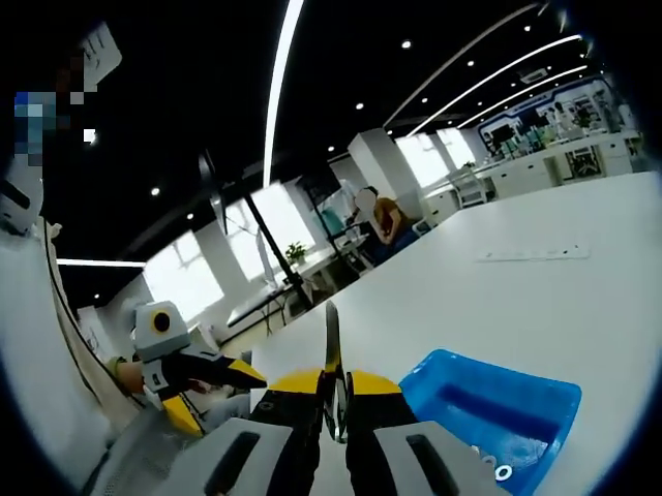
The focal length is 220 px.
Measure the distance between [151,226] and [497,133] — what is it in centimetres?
736.3

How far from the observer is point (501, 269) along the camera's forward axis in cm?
34.0

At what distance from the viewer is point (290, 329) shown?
67.8 cm

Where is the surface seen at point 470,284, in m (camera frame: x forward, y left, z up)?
(0.367, -0.266, -0.041)

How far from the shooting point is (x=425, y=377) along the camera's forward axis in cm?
19.0

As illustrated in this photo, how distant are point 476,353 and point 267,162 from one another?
3559mm

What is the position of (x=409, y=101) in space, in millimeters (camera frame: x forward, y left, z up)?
(3064, -1400, 3028)

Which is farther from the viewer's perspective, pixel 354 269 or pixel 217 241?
pixel 217 241

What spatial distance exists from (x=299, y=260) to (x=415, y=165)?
369.7 centimetres

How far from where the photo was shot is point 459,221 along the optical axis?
2.703ft

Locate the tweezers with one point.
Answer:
(331, 335)

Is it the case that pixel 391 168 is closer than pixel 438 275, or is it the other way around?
pixel 438 275

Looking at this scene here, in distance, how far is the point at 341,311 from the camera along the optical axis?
0.604m

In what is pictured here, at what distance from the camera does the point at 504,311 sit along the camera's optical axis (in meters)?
0.244

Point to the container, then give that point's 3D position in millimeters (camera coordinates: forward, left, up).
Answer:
(486, 397), at (141, -147, -128)

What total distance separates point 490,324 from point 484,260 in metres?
0.227

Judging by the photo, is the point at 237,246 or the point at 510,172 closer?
the point at 510,172

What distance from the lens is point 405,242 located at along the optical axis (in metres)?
1.996

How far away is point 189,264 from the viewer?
3.854 m
